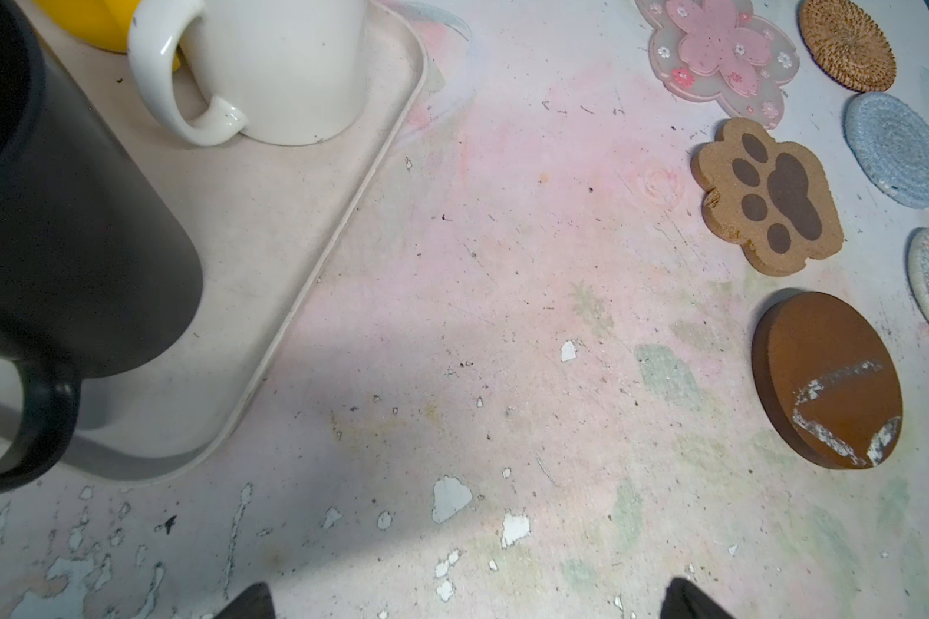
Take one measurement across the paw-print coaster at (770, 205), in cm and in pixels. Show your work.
Physical span ≈ 11.8 cm
Opposite edges: (738, 118), (790, 274)
Span in the image = √((790 − 738)² + (274 − 118)²) = 164 px
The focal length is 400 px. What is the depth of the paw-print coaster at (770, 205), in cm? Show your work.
Depth = focal length × physical span / span in the image = 400 × 11.8 / 164 = 28.8 cm
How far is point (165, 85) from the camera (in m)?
0.143
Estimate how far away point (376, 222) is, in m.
0.212
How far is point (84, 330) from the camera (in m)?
0.131
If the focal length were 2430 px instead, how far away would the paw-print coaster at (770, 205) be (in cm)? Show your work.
Depth = focal length × physical span / span in the image = 2430 × 11.8 / 164 = 174.8 cm
